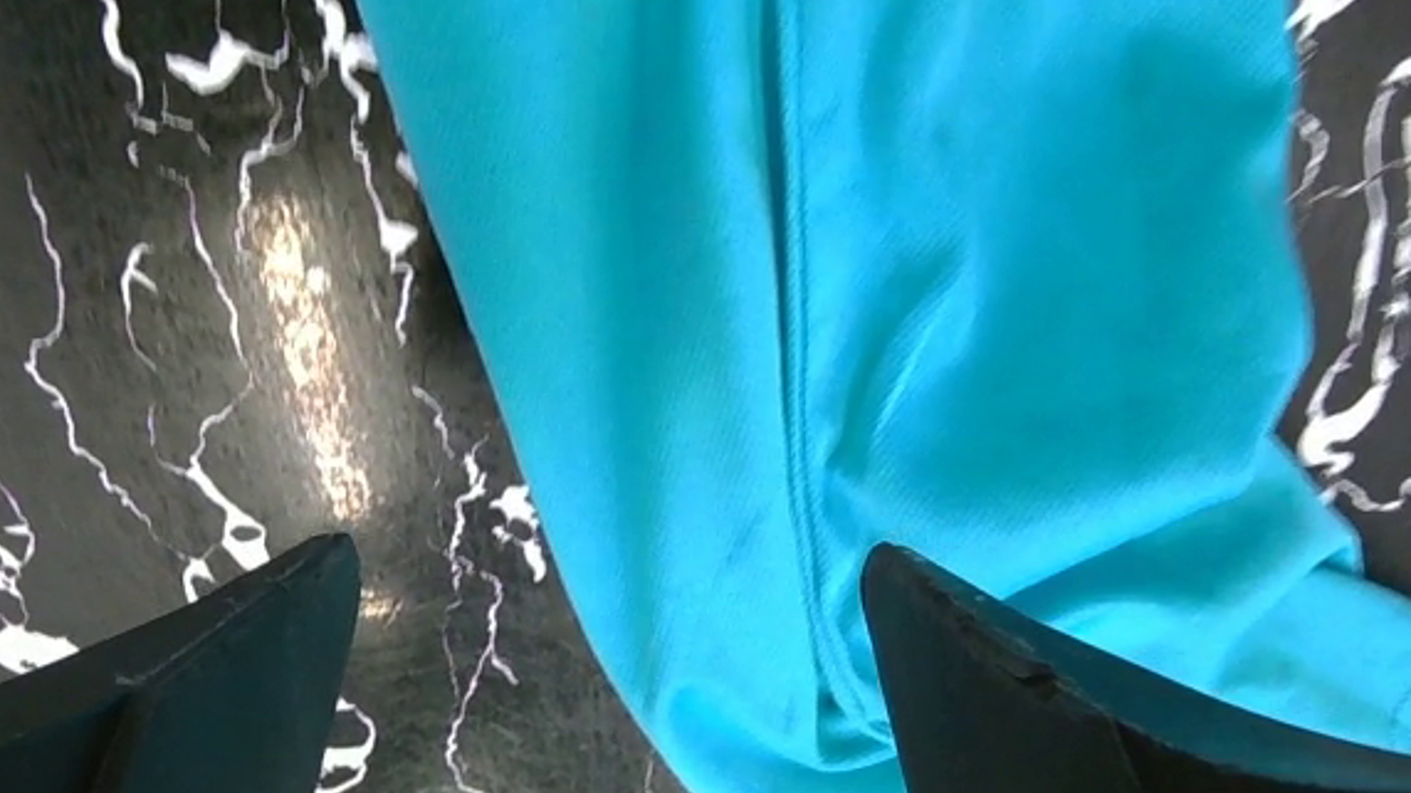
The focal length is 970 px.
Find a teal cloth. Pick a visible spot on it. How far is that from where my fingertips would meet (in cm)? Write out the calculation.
Where the fingertips would meet: at (611, 571), depth ≈ 14.9 cm
Teal cloth: at (853, 166), depth ≈ 20.5 cm
Forward = object depth − fingertip depth = 20.5 − 14.9 = 5.6 cm
Right of the fingertips ≈ 5.1 cm
Down from the fingertips ≈ -7.9 cm
Distance = √(forward² + right² + down²) = √(5.6² + 5.1² + (-7.9)²) = 10.9 cm
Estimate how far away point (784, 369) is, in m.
0.218
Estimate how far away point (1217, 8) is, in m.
0.203
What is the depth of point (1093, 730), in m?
0.080
